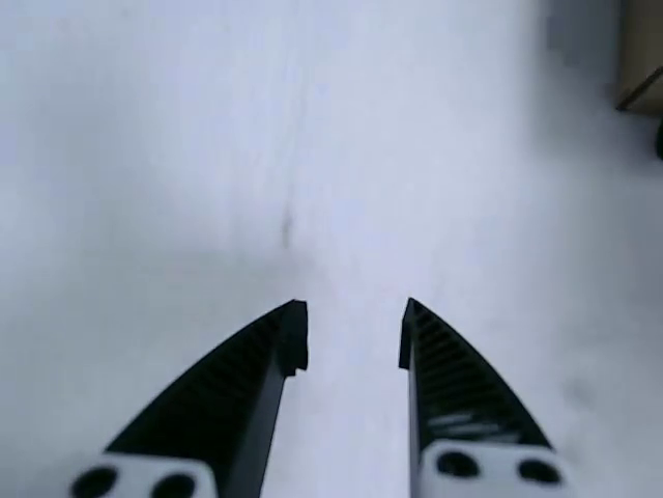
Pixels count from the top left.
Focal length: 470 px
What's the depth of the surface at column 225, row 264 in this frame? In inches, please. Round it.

7

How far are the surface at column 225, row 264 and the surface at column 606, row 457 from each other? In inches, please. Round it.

6

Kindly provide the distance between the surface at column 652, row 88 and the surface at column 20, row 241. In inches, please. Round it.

10

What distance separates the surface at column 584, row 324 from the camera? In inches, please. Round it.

7

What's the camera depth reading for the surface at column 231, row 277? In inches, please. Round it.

7

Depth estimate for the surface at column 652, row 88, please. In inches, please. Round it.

7

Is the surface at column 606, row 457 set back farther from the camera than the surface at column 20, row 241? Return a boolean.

false

